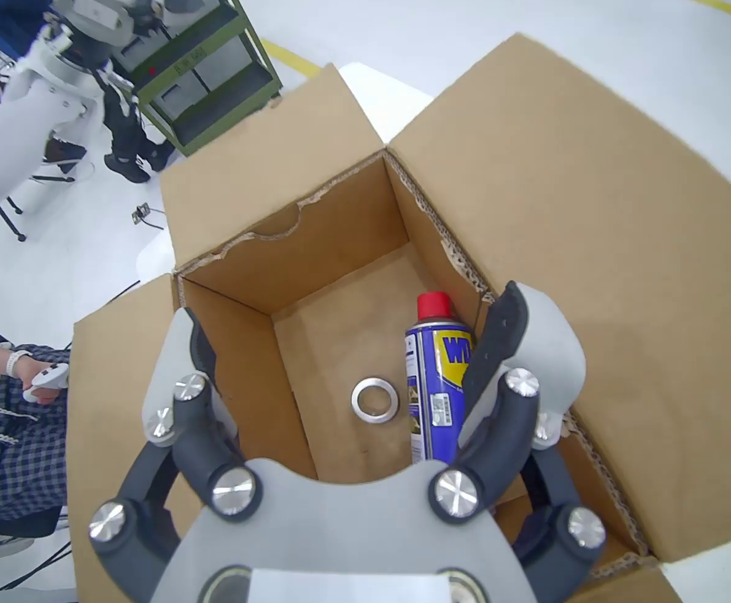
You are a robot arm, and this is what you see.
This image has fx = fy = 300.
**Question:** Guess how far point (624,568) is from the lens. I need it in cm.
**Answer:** ~12.7 cm.

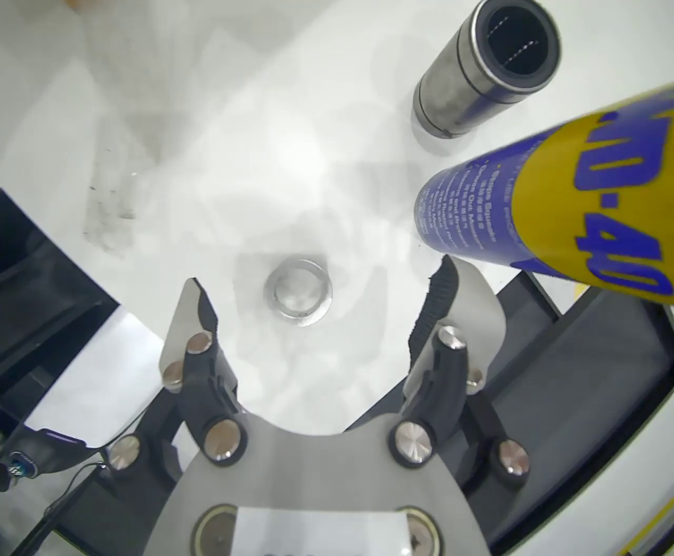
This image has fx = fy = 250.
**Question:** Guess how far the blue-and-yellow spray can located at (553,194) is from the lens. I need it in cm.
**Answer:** ~7.8 cm.

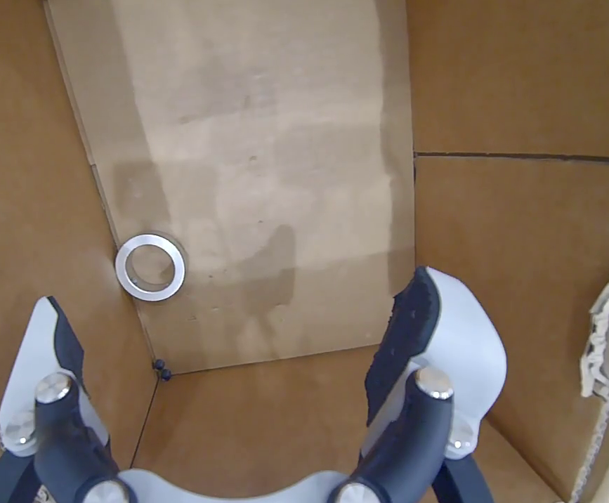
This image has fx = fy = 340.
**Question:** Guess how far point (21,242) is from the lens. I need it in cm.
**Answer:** ~12.9 cm.

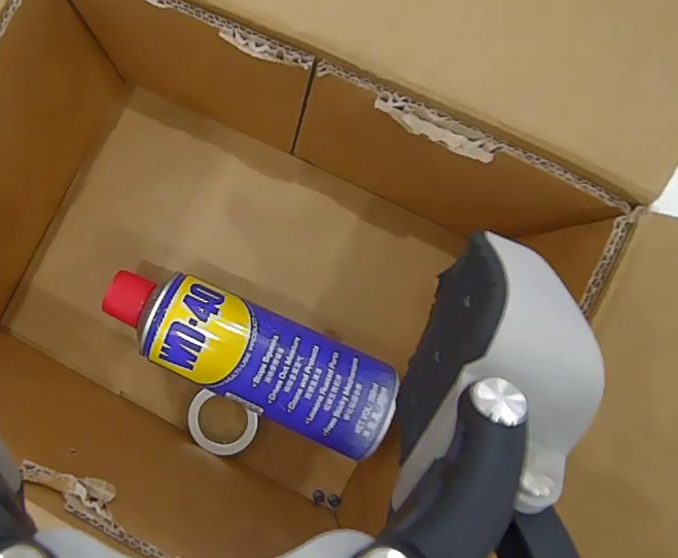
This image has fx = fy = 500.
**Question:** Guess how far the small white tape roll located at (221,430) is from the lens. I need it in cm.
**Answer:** ~35.5 cm.

